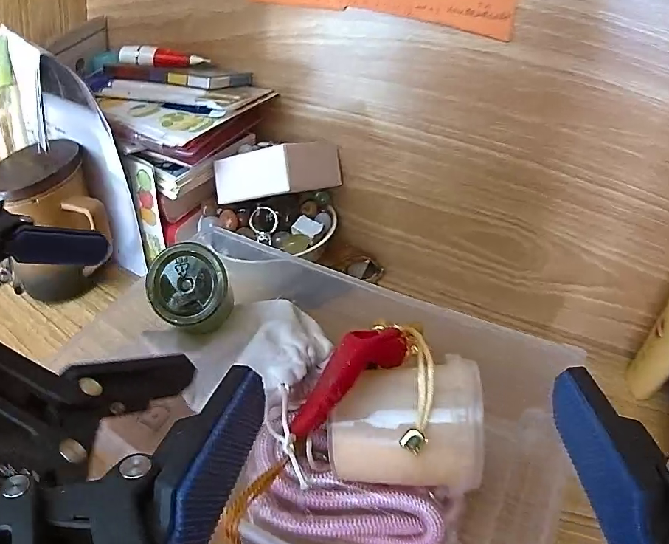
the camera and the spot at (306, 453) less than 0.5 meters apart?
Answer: Yes.
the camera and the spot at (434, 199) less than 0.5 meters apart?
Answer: Yes.
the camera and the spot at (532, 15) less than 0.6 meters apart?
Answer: Yes.
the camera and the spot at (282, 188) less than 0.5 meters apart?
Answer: Yes.
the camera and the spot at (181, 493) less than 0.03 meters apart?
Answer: No.
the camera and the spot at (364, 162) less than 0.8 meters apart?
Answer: Yes.
